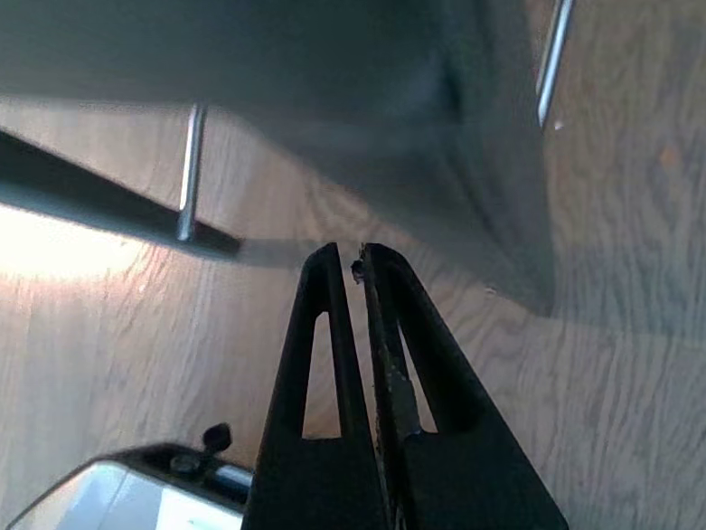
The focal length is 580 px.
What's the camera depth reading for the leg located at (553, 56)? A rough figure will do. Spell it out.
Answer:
fifty-two centimetres
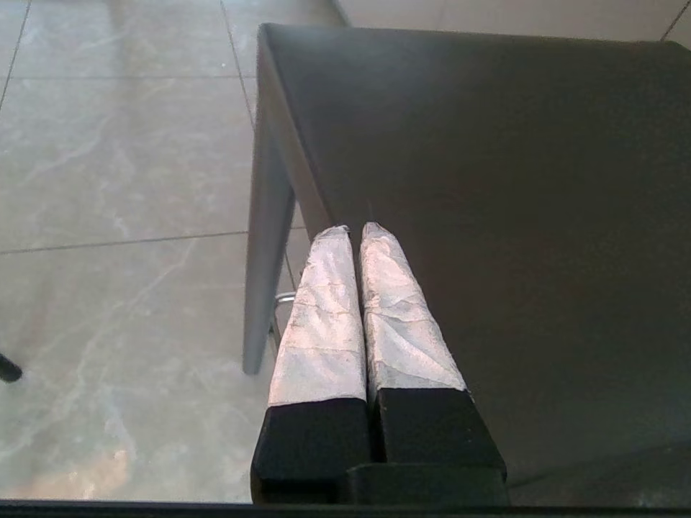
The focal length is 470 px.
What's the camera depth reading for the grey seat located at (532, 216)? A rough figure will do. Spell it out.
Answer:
twenty-seven centimetres
